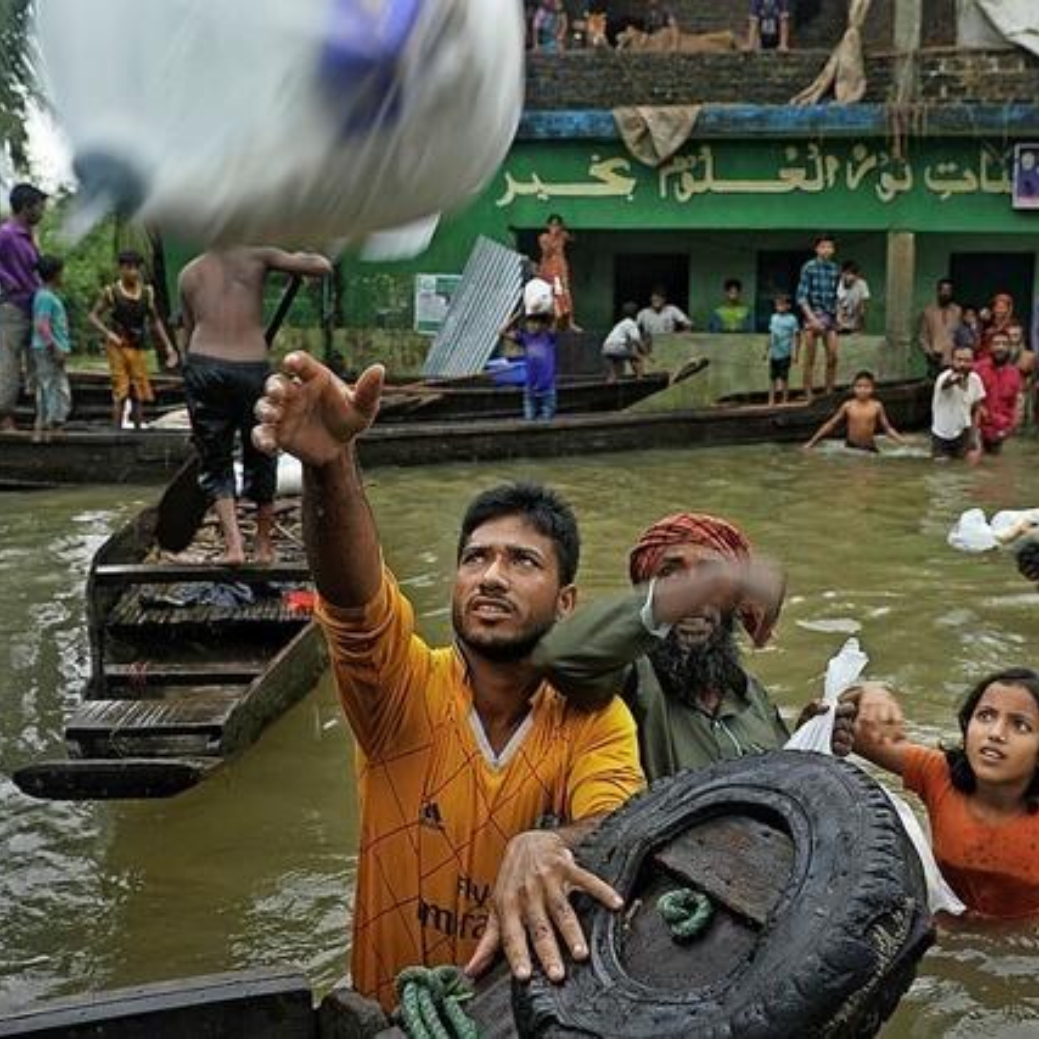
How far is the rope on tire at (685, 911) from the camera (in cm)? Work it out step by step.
Endpoints: (669, 890), (695, 939)
True size ≈ 8.4 cm
Size in pixels = sqrt((695 - 669)^2 + (939 - 890)^2) = 55 px
Focal length ≈ 1410 px
Depth = focal length * true size / size in pixels = 1410 * 8.4 / 55 = 215.3 cm
